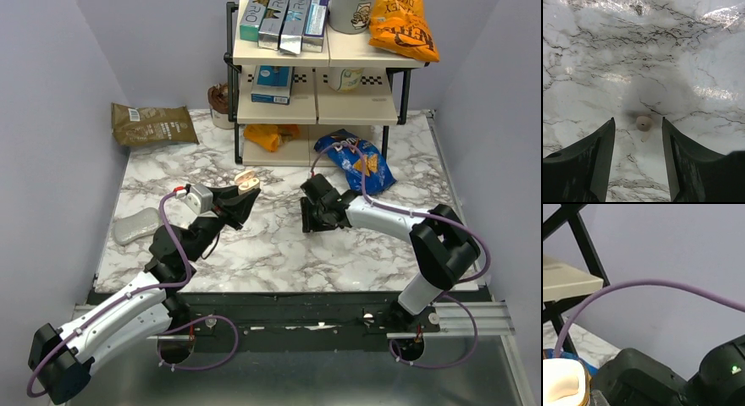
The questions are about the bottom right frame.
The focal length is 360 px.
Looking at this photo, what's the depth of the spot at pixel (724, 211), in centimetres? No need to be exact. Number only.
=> 80
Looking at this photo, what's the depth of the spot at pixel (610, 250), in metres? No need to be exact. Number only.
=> 0.96
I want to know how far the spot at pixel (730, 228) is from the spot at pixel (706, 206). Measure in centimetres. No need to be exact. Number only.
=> 7
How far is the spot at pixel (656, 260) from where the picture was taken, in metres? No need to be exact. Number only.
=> 0.89
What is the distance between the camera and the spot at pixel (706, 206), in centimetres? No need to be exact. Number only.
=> 82
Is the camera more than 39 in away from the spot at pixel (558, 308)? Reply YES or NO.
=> NO
